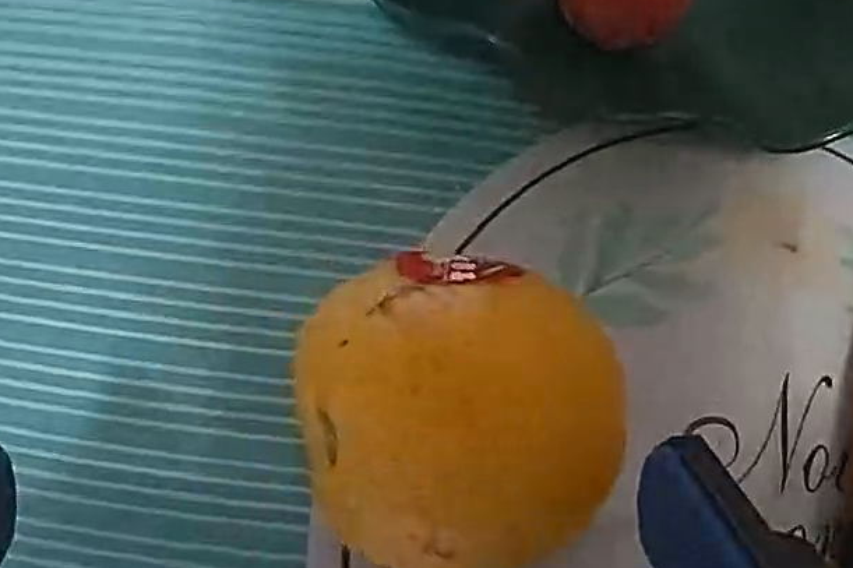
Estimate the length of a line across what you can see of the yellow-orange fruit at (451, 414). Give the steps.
Real size ≈ 4.9 cm
Opposite edges: (304, 444), (624, 379)
Apparent size = sqrt((624 - 304)^2 + (444 - 379)^2) = 327 px
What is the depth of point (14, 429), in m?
0.153
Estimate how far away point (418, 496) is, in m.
0.116
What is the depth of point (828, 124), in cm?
16.7
